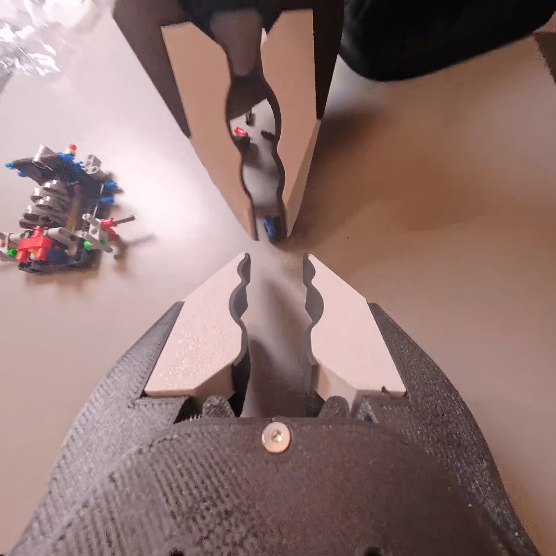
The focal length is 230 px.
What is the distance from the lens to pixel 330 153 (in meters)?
0.190

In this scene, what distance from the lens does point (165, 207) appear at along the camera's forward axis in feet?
0.643

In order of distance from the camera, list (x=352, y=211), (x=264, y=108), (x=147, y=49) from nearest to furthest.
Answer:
1. (x=147, y=49)
2. (x=352, y=211)
3. (x=264, y=108)

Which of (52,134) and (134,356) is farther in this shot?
(52,134)

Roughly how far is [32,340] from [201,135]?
0.193 metres

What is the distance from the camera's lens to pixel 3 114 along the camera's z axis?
0.893 feet

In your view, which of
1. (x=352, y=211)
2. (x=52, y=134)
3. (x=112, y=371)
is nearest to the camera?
(x=112, y=371)

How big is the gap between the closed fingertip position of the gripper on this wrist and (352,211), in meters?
0.067

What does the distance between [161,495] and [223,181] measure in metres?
0.125

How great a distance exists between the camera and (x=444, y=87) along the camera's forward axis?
0.642ft

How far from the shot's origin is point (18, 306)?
18.3 centimetres

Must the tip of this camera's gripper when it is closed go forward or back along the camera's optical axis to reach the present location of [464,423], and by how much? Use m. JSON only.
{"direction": "back", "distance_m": 0.096}

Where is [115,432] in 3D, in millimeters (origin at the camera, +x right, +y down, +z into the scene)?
(-38, 36, 54)

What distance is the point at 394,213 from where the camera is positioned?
0.166 metres

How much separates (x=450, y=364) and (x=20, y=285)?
315mm

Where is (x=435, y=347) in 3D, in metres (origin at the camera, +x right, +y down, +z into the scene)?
(0.091, 0.040, 0.135)

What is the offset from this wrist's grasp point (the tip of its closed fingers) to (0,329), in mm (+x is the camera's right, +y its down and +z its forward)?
(-213, 54, 26)

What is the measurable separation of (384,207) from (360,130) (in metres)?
0.076

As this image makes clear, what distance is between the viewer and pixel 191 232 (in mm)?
184

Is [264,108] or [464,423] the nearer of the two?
[464,423]

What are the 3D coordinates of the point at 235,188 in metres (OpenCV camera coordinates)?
(-0.023, -0.049, 0.128)

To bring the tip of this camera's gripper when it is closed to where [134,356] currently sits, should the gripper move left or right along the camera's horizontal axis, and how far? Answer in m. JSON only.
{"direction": "left", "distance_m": 0.044}

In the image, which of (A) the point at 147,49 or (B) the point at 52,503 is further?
(A) the point at 147,49

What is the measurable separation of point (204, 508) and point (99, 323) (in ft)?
0.569

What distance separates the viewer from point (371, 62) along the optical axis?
202mm

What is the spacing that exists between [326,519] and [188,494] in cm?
2.5

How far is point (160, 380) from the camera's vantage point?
6.5 centimetres
